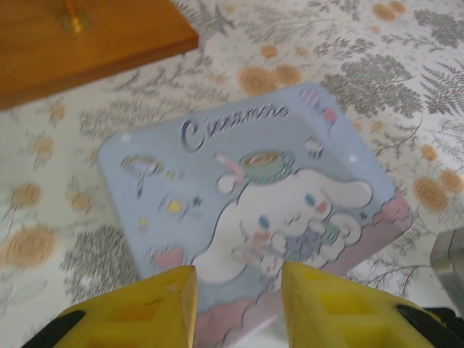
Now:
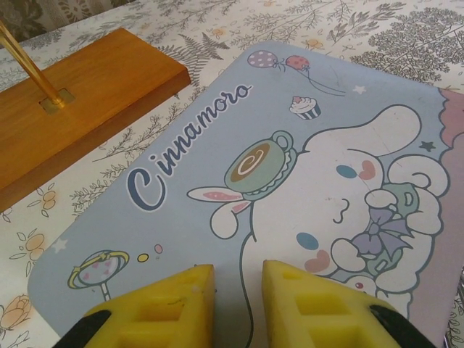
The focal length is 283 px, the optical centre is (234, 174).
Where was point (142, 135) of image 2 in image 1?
[148, 81]
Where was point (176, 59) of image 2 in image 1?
[188, 20]
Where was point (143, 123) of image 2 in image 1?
[151, 70]
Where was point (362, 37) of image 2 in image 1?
[338, 61]
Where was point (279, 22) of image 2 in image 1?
[281, 20]
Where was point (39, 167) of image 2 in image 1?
[54, 80]
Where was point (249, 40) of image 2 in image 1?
[253, 28]
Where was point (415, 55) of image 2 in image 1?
[368, 90]
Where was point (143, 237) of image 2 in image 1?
[174, 165]
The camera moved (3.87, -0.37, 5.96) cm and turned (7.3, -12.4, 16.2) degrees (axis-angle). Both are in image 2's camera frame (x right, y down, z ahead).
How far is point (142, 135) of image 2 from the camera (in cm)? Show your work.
In image 1: (148, 81)
Lens distortion: small
Corrected for the turn = (148, 81) rotated by (-7.3, 12.4, -16.2) degrees = (197, 140)
Shift in x = 197 - 142 = 55 px
Pixels from centre = 197 - 234 = -37 px
Depth = (focal length · move right - pixels from centre · move ahead) / shift = (283 · 3.87 - (-37) · 5.96) / 55 = (1095.21 - (-220.52)) / 55 = 1315.73 / 55 = 23.9 cm
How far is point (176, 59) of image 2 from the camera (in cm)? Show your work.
In image 1: (188, 20)
Lens distortion: small
Corrected for the turn = (188, 20) rotated by (-7.3, 12.4, -16.2) degrees = (217, 76)
Shift in x = 217 - 176 = 41 px
Pixels from centre = 217 - 234 = -17 px
Depth = (focal length · move right - pixels from centre · move ahead) / shift = (283 · 3.87 - (-17) · 5.96) / 41 = (1095.21 - (-101.32)) / 41 = 1196.53 / 41 = 29.2 cm
